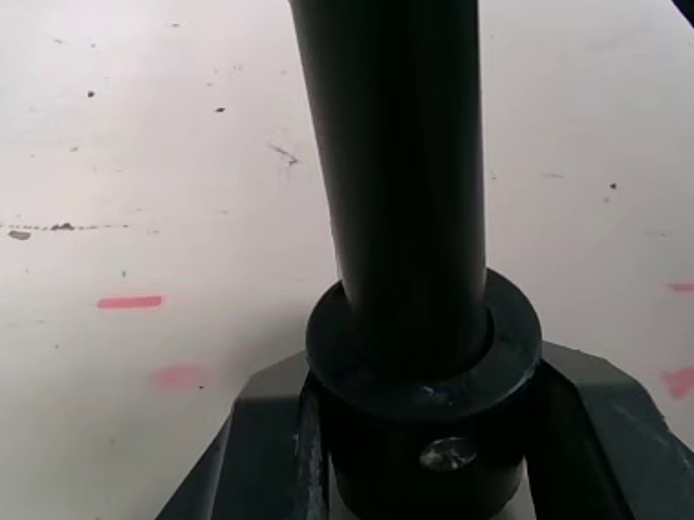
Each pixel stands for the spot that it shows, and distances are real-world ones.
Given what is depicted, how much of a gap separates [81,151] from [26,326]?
0.051 m

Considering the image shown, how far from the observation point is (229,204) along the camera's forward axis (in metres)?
0.143

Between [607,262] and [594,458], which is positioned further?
[607,262]

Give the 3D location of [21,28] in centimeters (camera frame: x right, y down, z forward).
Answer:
(-8.9, -6.3, 20.0)

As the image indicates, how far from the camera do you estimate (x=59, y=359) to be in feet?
0.378

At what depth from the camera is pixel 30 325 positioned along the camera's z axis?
12.1cm

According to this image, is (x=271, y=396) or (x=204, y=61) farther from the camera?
(x=204, y=61)

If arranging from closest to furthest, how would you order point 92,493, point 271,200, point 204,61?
point 92,493
point 271,200
point 204,61

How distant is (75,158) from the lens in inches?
6.14

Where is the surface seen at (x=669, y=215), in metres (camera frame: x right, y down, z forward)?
(0.062, -0.009, 0.138)

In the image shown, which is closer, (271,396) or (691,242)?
(271,396)

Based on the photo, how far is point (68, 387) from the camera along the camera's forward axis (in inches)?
4.37

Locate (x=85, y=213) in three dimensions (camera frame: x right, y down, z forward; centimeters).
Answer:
(-5.1, -0.9, 14.2)

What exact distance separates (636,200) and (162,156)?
3.86 inches

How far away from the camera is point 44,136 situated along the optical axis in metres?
0.163

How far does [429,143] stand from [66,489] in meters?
0.071

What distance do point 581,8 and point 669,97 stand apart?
0.047 m

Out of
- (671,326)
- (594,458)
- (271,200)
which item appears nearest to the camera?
(594,458)

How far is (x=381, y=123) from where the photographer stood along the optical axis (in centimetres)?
6.3

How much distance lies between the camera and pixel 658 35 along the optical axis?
7.28 inches

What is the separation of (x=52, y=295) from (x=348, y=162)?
8.0 cm

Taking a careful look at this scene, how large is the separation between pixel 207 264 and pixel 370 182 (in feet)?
0.231

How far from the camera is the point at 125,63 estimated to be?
0.185 meters
